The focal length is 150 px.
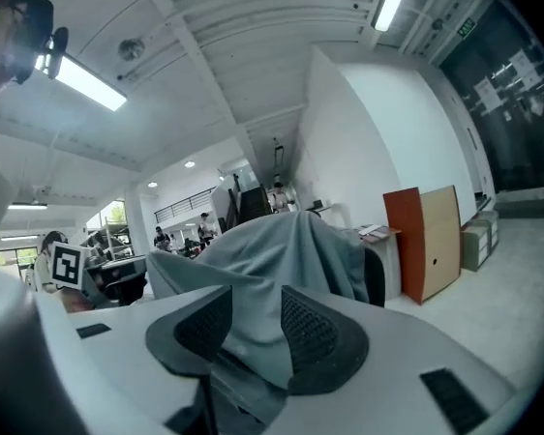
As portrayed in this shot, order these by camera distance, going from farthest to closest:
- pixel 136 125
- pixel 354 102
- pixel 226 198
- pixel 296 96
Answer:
pixel 226 198
pixel 296 96
pixel 136 125
pixel 354 102

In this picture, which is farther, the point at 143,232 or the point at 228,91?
the point at 143,232

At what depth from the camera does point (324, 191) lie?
2921 millimetres

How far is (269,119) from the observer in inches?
96.13

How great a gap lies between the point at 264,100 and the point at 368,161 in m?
1.757

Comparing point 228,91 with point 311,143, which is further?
point 311,143

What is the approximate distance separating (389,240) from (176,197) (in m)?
6.094

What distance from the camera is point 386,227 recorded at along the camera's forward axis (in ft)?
4.105

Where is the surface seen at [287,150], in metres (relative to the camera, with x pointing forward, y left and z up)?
(4.046, -0.492, 1.961)

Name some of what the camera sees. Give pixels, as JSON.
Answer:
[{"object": "garment", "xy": [277, 247]}]

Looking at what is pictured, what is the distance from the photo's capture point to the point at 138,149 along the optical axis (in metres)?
1.733

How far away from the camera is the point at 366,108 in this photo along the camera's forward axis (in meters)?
1.044

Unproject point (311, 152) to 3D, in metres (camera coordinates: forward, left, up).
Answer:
(2.849, -0.828, 1.343)

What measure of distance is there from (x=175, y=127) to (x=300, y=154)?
2887 mm

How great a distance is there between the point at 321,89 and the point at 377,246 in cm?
194.5

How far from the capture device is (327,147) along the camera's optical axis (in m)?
2.107

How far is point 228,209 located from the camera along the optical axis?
5.284 m

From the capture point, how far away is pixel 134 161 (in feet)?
6.333
